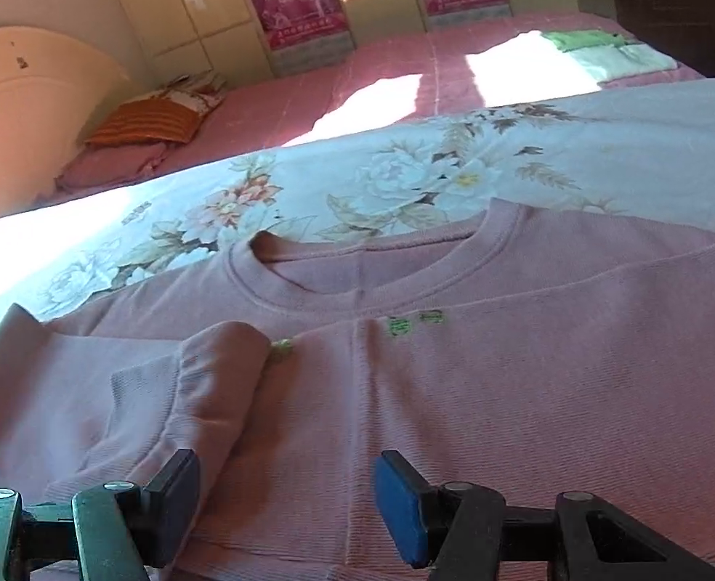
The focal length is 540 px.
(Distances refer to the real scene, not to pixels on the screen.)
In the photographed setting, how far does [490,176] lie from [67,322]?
1.159 feet

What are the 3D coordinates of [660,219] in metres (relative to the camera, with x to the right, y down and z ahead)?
(0.194, -0.048, 0.307)

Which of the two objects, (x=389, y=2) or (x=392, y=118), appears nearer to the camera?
(x=392, y=118)

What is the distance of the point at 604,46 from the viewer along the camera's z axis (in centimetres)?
126.0

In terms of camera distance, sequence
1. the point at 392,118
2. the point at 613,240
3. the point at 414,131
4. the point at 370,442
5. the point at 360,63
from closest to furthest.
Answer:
the point at 370,442 < the point at 613,240 < the point at 414,131 < the point at 392,118 < the point at 360,63

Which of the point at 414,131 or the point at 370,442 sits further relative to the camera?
the point at 414,131

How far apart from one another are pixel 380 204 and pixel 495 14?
2.31m

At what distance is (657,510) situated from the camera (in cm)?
17.3

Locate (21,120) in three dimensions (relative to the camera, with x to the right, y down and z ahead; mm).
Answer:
(-1098, -598, 1502)

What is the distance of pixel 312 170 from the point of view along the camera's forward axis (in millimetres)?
481

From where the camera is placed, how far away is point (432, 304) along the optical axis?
304mm

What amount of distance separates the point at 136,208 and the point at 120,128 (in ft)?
4.60

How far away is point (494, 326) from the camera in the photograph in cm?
27.4

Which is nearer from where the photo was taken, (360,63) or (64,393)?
(64,393)

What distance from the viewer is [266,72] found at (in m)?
2.49

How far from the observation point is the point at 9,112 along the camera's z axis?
144.1cm

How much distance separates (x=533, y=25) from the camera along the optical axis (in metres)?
1.67

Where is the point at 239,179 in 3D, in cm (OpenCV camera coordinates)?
(-11.3, -11.0, 51.5)

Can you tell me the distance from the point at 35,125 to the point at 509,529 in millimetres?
1952

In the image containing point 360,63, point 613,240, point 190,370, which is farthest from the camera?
point 360,63

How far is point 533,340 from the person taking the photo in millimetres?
259

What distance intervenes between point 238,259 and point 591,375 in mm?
246

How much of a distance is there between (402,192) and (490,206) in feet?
0.29
